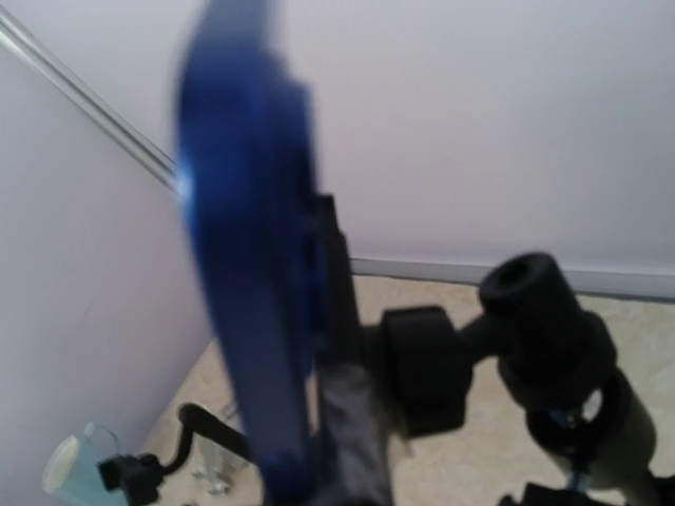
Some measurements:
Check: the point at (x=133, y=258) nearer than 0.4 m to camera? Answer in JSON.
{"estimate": false}
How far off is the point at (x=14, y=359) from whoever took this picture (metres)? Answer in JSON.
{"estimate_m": 0.706}
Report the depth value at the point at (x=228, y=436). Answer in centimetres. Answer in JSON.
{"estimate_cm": 42.3}
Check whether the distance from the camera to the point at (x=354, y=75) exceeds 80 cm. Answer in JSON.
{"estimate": false}
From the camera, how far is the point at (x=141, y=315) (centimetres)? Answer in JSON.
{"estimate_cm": 81.5}
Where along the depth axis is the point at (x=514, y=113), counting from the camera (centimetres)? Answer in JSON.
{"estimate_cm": 33.8}
